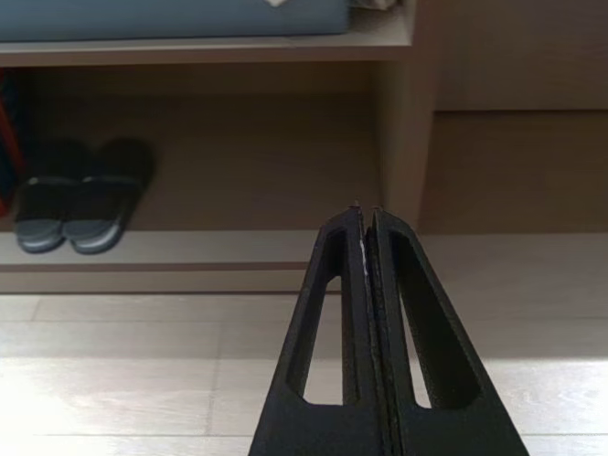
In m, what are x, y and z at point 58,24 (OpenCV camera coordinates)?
(-0.282, -0.235, 0.696)

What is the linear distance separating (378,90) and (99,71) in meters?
0.58

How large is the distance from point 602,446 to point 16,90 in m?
1.11

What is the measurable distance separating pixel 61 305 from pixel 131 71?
530 millimetres

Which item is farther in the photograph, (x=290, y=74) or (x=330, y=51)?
(x=290, y=74)

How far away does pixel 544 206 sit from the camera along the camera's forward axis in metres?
1.10

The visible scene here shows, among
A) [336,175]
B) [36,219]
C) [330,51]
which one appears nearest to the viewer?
[330,51]

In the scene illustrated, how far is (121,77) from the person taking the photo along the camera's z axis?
4.089 feet

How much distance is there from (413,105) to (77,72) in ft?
2.60

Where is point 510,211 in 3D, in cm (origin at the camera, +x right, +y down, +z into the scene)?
(38.4, -3.1, 109.8)

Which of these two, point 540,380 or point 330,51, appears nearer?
point 330,51

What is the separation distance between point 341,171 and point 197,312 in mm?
361

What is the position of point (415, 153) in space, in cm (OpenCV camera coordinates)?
(14.7, -9.8, 78.4)

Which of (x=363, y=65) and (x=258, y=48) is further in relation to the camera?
(x=363, y=65)

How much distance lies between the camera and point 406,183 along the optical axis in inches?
32.24

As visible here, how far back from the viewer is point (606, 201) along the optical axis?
1.11 metres

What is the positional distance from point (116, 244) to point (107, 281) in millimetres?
61

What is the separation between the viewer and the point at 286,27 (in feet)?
2.27

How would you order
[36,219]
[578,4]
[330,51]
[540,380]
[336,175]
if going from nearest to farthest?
[330,51]
[540,380]
[36,219]
[336,175]
[578,4]

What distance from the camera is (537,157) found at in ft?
3.94

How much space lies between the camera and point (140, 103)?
126.2 centimetres

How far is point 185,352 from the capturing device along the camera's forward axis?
0.90 metres

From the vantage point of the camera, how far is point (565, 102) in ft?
4.29
